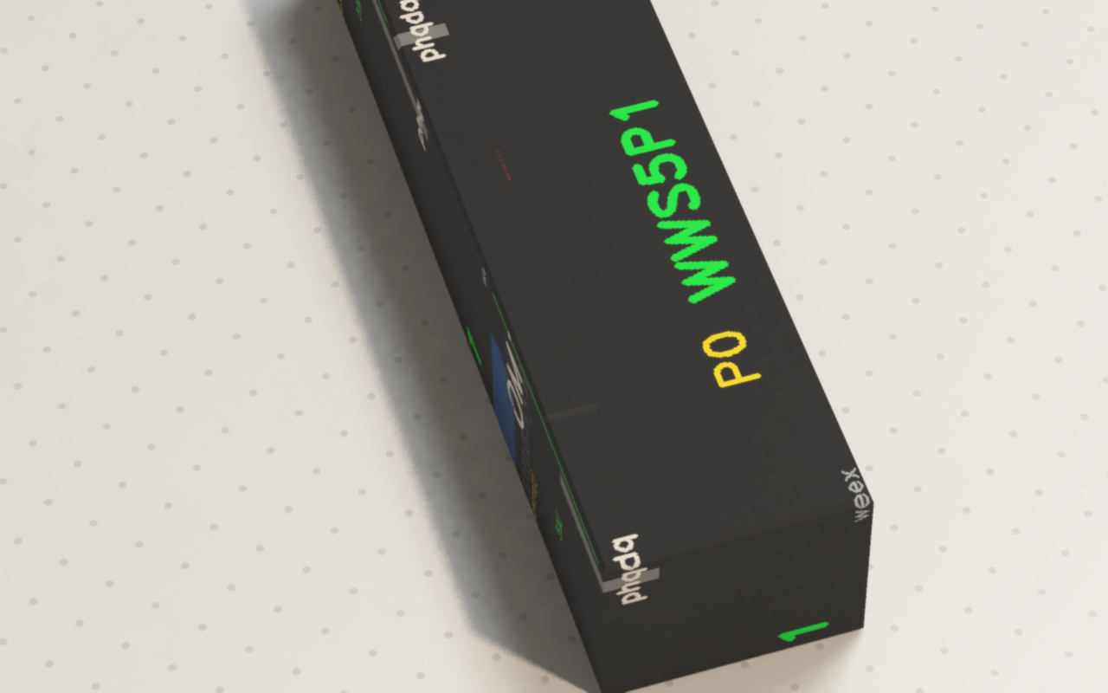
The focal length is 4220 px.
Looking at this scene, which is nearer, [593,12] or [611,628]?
[611,628]

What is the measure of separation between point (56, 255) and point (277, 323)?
4.7cm

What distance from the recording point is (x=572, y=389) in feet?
2.468

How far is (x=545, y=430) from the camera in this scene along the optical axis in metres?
0.749

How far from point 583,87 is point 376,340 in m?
0.064

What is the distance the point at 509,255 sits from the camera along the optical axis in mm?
771

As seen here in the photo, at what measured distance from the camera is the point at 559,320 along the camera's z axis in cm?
76.2

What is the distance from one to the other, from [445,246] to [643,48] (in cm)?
5.4

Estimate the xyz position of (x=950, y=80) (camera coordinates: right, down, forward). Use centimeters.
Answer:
(8.0, -5.3, 85.0)

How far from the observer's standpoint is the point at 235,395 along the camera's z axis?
31.63 inches

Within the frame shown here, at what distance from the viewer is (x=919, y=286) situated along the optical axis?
0.818 metres

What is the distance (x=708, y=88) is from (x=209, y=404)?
0.125 metres

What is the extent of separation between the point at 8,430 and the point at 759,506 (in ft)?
0.502

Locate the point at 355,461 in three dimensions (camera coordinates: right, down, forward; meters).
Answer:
(-0.037, 0.022, 0.793)

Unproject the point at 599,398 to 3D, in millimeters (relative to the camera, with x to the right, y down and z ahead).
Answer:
(8, 9, 751)

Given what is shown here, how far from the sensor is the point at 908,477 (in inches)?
31.08

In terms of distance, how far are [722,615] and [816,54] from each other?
0.152 m

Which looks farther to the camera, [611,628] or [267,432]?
[267,432]

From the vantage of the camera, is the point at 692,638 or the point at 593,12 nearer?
the point at 692,638

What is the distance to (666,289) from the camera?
766mm

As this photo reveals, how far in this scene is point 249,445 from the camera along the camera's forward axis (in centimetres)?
79.6
